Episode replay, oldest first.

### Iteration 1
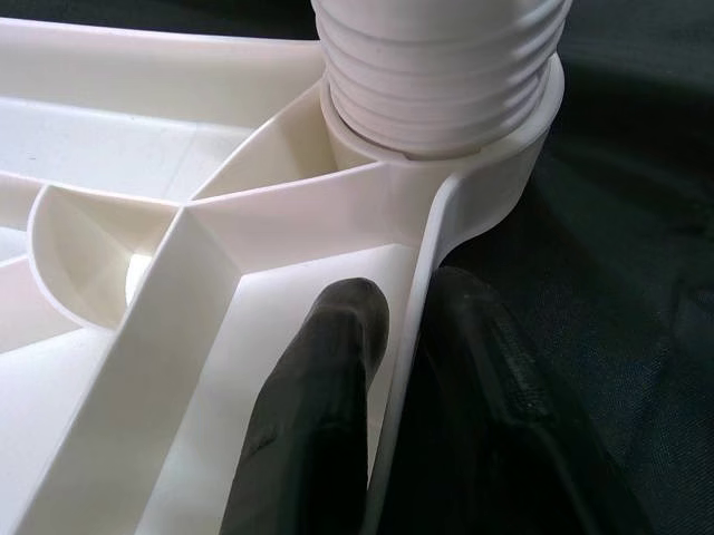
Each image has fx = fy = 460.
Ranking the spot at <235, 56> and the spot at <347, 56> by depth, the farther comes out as the spot at <235, 56>.

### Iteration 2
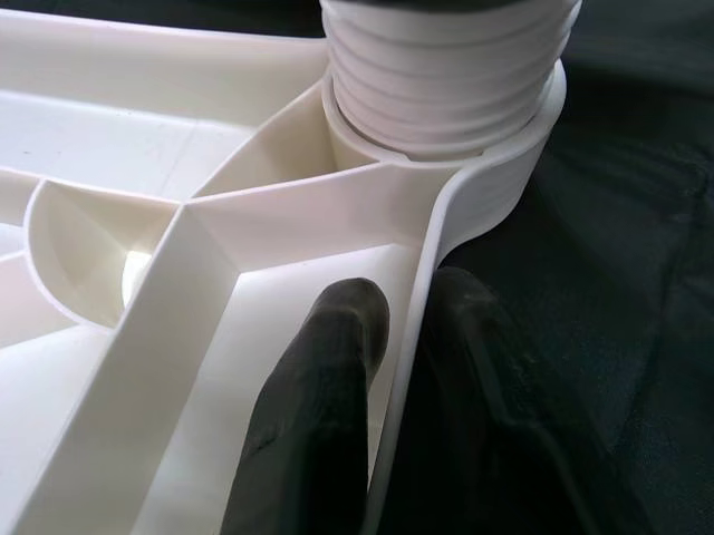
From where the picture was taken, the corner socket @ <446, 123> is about 91 millimeters away.
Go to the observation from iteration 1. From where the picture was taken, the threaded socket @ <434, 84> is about 85 millimeters away.
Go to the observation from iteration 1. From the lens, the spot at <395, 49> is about 78 millimeters away.
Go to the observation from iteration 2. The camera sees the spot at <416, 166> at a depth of 100 millimeters.
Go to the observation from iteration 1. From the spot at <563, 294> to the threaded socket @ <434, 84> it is 67 millimeters.
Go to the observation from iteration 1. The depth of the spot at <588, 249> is 125 millimeters.
